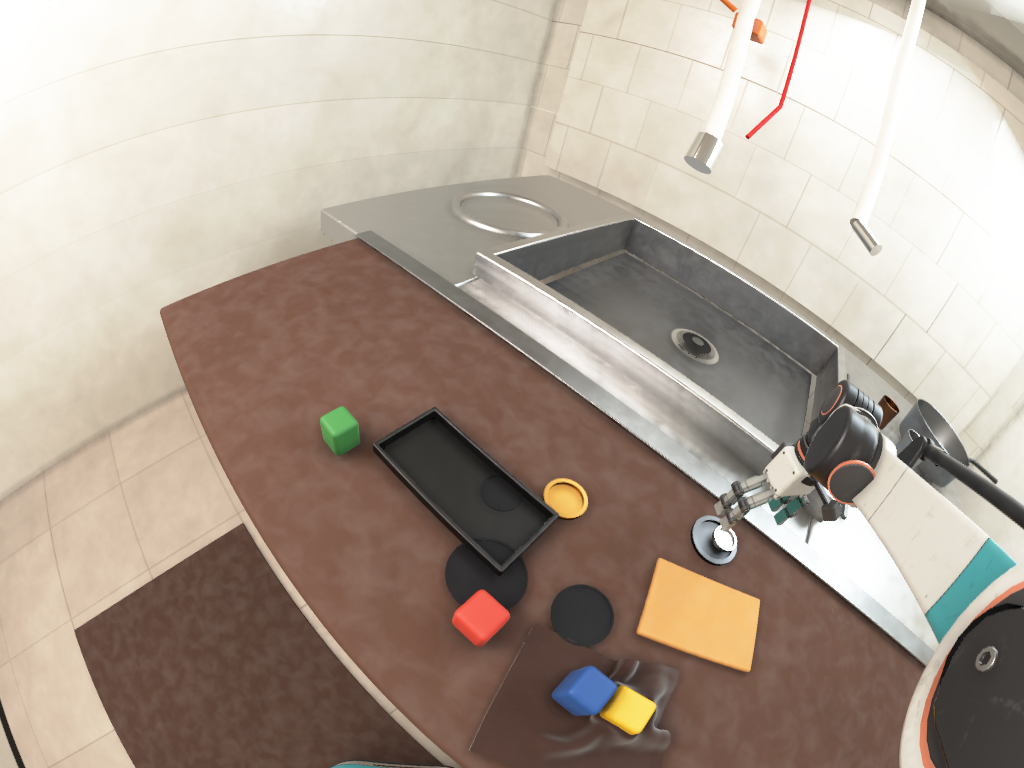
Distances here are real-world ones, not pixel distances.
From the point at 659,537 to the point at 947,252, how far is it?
195.9cm

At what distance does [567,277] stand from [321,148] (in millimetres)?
1225

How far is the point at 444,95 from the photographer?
69.03 inches

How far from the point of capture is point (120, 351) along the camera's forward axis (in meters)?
1.20

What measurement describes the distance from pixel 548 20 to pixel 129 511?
3.29m

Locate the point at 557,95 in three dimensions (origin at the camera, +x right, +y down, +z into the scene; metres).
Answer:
(0.277, -1.754, 2.083)

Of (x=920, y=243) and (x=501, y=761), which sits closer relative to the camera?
(x=501, y=761)

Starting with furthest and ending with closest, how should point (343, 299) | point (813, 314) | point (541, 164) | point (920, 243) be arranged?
point (541, 164) > point (813, 314) > point (920, 243) > point (343, 299)

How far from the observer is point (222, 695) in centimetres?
79.4

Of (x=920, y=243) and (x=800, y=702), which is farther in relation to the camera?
(x=920, y=243)

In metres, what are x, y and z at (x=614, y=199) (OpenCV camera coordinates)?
(0.598, -1.076, 2.200)

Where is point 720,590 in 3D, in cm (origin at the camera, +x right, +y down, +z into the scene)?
(34.5, 34.2, 56.6)

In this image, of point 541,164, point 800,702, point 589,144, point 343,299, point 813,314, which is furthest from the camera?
point 541,164

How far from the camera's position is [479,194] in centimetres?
163.6

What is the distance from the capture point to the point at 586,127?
2.04 meters

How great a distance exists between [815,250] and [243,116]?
8.359 ft

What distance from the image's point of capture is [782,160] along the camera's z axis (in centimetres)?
145.4

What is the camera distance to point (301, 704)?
86.9 cm

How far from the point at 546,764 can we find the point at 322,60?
2126mm

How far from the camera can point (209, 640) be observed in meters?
0.91

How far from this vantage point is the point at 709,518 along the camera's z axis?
0.67 m

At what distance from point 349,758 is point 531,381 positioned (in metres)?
1.21

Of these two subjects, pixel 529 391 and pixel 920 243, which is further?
pixel 920 243
